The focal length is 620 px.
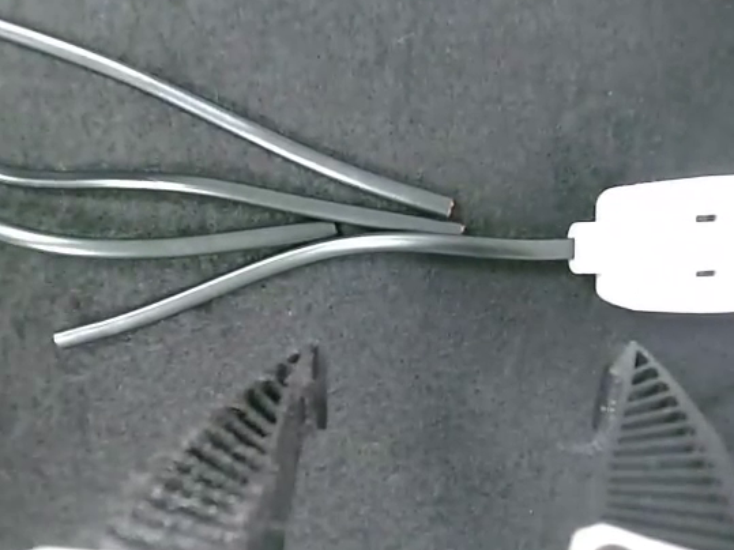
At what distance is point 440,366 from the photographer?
0.154 m

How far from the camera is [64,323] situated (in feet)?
0.530

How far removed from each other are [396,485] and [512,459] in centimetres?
3.0

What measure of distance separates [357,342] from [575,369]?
2.12 inches

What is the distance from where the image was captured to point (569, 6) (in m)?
0.144

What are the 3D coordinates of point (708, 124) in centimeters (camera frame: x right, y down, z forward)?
(7.9, -3.5, 14.4)

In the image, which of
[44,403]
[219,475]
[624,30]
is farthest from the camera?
[44,403]

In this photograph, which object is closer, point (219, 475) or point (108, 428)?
point (219, 475)

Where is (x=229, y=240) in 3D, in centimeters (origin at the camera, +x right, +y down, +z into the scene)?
(-3.4, -0.9, 15.5)

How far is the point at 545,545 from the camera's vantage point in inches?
6.14

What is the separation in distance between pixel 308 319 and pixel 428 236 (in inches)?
1.44

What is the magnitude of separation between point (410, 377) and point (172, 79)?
94mm

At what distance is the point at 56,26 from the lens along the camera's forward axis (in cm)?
15.5

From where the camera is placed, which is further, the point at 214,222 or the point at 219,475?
the point at 214,222

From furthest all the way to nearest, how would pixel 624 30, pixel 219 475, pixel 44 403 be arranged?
pixel 44 403 > pixel 624 30 > pixel 219 475

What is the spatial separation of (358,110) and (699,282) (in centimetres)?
8.8

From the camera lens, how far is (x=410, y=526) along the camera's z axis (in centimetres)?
15.9

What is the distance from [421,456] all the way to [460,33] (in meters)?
0.104

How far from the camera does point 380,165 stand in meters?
0.151

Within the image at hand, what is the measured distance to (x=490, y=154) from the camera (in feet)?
0.487

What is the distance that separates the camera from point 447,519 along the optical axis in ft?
0.517

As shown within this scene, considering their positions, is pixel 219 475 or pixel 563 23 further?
pixel 563 23

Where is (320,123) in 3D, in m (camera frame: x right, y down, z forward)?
(-0.011, -0.037, 0.151)
